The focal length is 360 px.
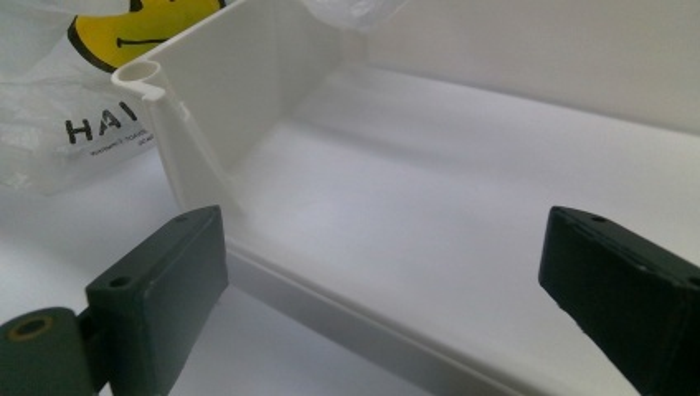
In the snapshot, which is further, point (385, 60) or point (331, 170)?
point (385, 60)

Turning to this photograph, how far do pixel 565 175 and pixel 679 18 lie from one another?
97mm

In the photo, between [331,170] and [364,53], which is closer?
[331,170]

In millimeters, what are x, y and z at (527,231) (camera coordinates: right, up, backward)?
(84, -16, -169)

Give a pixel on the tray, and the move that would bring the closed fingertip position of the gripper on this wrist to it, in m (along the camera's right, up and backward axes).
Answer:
(463,215), offset (0.048, -0.002, -0.066)

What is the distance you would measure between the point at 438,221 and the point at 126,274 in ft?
0.462

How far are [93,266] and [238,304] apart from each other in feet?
0.268

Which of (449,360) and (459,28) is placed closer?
(449,360)

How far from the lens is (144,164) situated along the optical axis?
0.222 m

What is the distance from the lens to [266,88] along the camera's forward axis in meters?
0.214

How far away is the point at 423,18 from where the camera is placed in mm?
243

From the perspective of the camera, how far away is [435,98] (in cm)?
24.2

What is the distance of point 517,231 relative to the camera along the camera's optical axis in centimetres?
17.0

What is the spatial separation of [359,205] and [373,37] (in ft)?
0.483

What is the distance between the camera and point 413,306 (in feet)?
0.492

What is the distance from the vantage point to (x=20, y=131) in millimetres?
257

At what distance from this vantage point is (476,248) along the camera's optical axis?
0.166 metres

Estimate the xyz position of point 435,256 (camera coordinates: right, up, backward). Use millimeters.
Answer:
(39, -27, -164)

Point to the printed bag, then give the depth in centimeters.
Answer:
[58,124], 25.8 centimeters
